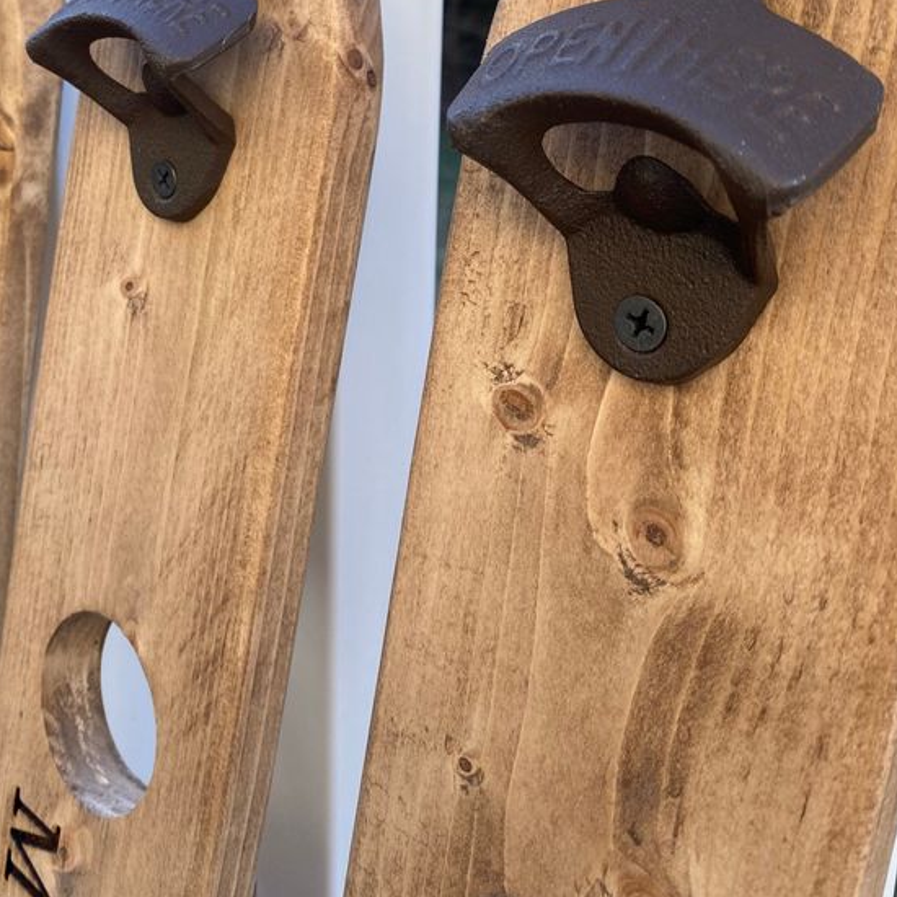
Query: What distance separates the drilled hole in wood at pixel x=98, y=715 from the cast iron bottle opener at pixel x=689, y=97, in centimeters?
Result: Approx. 21.3 centimeters.
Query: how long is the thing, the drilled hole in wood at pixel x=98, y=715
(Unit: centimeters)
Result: Approx. 4.6 centimeters.
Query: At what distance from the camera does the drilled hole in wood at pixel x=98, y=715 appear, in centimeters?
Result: Approx. 43.4 centimeters.
